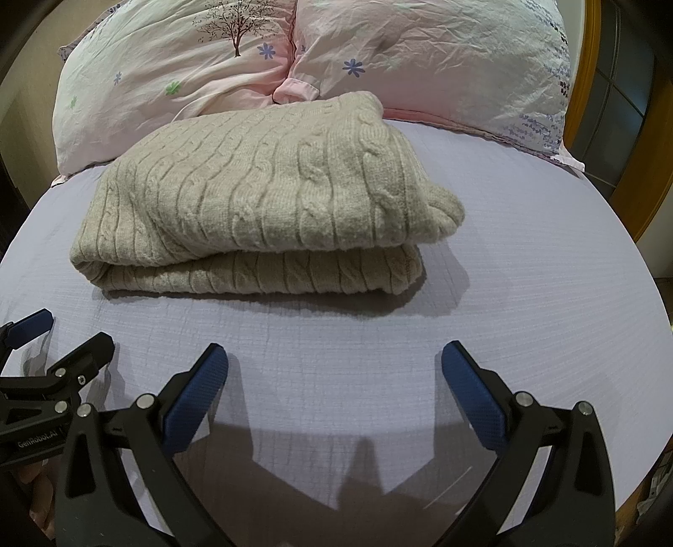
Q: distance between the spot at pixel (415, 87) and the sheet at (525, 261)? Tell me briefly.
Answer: Straight line: 0.232 m.
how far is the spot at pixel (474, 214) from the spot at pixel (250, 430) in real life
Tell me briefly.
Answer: Best guess: 0.205 m.
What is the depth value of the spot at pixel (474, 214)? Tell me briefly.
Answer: 0.179 m.
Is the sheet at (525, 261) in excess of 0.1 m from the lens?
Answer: Yes.
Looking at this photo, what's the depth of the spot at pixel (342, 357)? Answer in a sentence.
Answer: The depth is 0.115 m.
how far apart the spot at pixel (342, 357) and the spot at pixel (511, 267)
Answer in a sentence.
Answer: I get 0.130 m.
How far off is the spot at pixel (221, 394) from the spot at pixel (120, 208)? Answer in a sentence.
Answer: I get 0.125 m.
